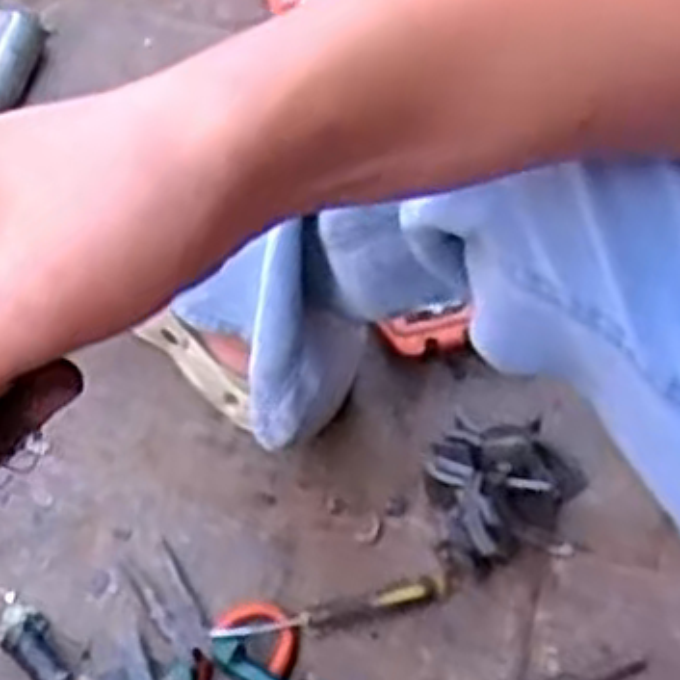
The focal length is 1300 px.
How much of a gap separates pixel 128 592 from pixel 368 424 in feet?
0.61

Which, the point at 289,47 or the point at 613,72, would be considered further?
the point at 613,72

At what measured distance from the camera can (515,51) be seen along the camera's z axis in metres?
0.30

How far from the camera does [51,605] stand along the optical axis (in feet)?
2.54

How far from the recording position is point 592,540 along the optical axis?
0.81 meters

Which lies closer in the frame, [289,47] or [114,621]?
[289,47]

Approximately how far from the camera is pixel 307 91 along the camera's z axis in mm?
279

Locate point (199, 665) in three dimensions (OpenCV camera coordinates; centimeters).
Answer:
(-8.2, 19.0, 75.8)

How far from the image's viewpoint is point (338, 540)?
80.9 cm

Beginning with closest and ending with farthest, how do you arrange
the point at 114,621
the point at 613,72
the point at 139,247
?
the point at 139,247, the point at 613,72, the point at 114,621

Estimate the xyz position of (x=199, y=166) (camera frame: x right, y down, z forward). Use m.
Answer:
(-0.029, -0.036, 0.266)

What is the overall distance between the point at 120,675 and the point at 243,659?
2.85 inches

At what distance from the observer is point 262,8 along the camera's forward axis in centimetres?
94.1

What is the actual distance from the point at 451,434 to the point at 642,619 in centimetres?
15.3

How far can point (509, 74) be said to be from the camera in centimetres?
30.7

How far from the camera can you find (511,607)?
2.626 feet

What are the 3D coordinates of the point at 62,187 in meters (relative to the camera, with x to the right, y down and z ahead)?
(-0.055, -0.030, 0.256)

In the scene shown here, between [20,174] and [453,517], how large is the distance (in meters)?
0.57

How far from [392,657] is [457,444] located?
134mm

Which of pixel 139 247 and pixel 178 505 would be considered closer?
pixel 139 247

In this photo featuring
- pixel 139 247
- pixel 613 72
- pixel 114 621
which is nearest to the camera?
pixel 139 247

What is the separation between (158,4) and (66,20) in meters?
0.07

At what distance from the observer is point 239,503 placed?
0.81 meters
